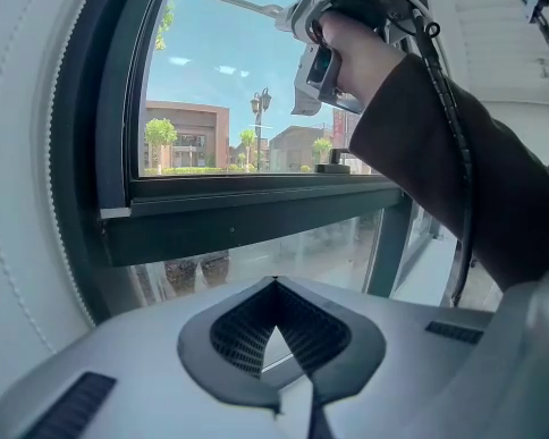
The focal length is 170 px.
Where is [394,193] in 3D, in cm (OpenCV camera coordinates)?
(42.8, -8.3, 53.9)

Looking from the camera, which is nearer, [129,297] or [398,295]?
[129,297]

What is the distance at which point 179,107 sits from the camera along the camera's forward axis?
8.31 inches

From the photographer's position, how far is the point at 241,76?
9.66 inches

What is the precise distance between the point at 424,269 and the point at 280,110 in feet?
5.70

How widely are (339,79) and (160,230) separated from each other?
261 millimetres

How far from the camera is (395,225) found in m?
0.66

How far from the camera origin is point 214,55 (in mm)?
208

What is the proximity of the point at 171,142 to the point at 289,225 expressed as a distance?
9.24 inches

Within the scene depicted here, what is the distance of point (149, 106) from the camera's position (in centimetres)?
18.5

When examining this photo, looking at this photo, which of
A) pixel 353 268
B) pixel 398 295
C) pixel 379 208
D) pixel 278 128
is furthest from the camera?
pixel 398 295

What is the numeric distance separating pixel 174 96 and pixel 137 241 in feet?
0.71

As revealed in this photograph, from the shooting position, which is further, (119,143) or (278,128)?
(278,128)

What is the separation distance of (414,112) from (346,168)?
328 mm

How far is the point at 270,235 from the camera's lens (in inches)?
11.22

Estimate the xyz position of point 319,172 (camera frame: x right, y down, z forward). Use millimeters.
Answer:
(96, -98, 350)

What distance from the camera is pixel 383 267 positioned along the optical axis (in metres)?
0.74

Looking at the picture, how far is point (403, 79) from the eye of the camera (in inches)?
3.17

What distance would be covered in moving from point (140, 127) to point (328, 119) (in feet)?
1.33

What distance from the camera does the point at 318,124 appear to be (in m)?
0.37

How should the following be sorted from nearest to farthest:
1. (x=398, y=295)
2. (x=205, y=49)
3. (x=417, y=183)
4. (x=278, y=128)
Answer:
(x=417, y=183) < (x=205, y=49) < (x=278, y=128) < (x=398, y=295)

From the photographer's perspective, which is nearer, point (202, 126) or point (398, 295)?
point (202, 126)

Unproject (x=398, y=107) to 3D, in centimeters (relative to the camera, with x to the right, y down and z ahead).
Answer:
(9.1, -7.8, 9.2)
